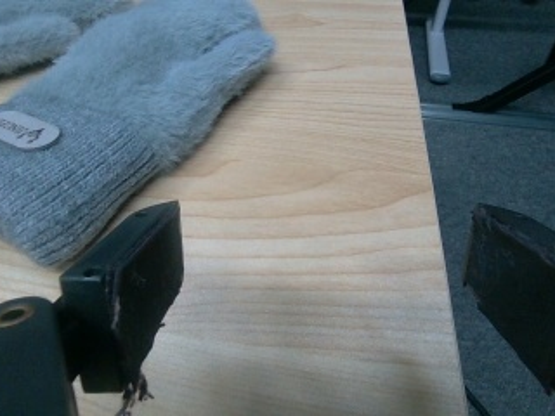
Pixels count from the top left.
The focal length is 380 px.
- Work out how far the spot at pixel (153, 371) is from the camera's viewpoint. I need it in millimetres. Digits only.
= 116
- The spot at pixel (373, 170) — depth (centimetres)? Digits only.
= 17.5
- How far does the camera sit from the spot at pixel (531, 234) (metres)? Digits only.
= 0.076
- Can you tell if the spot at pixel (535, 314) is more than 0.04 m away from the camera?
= Yes.
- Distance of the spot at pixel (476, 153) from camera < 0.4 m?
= No.
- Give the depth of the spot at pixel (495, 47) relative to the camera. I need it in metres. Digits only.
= 1.192
